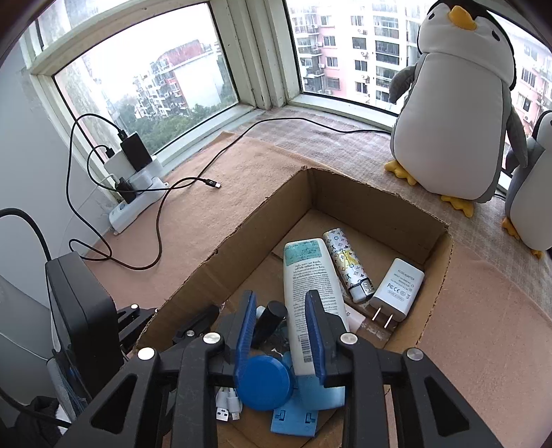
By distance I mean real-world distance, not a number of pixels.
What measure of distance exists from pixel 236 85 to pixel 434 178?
48.0 cm

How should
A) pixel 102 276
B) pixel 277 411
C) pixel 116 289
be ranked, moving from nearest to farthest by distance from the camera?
pixel 277 411
pixel 116 289
pixel 102 276

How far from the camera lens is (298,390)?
130 millimetres

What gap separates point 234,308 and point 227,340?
144mm

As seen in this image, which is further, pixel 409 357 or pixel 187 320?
pixel 187 320

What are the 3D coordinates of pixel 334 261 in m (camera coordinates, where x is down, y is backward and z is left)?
(0.037, -0.212, -0.058)

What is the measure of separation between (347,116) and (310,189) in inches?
10.77

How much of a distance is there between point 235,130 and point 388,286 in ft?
1.45

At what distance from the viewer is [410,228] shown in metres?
0.18

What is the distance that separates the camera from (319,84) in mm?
442

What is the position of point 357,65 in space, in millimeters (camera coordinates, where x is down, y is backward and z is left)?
(-328, -341, -162)

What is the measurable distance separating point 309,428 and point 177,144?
0.53 m

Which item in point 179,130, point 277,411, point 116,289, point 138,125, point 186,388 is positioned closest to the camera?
point 186,388

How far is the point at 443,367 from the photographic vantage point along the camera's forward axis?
0.422ft

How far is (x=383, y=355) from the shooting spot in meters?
0.07

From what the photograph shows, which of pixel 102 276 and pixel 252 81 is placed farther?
pixel 252 81

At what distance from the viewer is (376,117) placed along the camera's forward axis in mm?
375

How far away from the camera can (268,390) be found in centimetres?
13.6

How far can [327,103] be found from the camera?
1.448 ft

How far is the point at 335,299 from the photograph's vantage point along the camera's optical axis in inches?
6.20

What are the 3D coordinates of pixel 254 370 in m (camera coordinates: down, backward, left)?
(0.119, -0.152, 0.018)

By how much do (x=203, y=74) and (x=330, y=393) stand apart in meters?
0.59

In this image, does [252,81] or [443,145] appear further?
[252,81]
